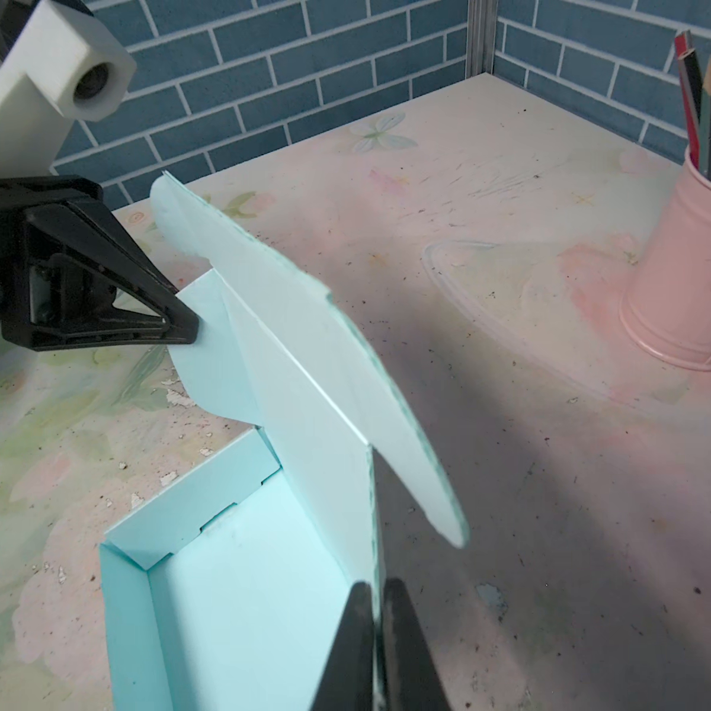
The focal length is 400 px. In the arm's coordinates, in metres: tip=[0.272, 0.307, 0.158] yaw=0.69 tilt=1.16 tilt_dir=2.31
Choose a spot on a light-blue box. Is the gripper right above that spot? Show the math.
Light-blue box: at (234, 564)
Going straight down, the gripper lands at: (401, 668)
Gap right in the image ≈ -0.097 m
Gap up in the image ≈ 0.049 m
Image right, in the arm's axes = (cos(yaw), sin(yaw)) = (cos(0.69), sin(0.69)) = (0.771, 0.637)
Image up, in the arm's axes = (-sin(yaw), cos(yaw)) = (-0.637, 0.771)
Move = gap right × image right + gap up × image up = -0.097 × (0.771, 0.637) + 0.049 × (-0.637, 0.771) = (-0.106, -0.024) m
Target = tip + move = (0.272, 0.307) + (-0.106, -0.024) = (0.166, 0.283) m
Length of the move = √((-0.106)² + (-0.024)²) = 0.109 m
Lined up (within 0.02 m)? 0.109 ≥ 0.02, so no
